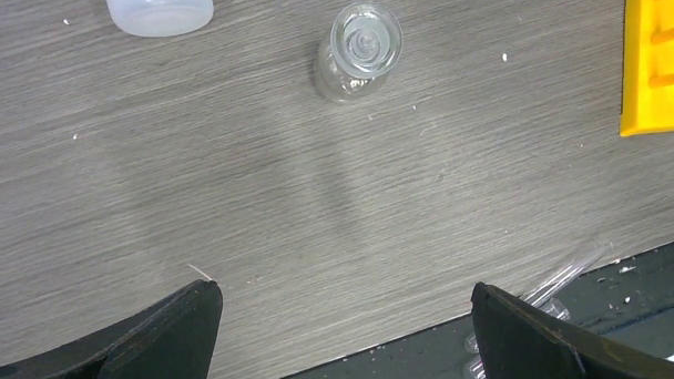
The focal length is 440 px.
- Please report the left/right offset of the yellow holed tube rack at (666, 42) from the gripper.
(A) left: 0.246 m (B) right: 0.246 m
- B
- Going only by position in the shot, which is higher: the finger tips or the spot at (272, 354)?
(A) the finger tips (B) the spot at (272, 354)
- A
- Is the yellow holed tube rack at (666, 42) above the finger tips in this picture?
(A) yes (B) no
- A
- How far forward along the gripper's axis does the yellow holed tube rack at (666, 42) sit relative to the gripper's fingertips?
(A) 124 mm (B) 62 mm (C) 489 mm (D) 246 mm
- D
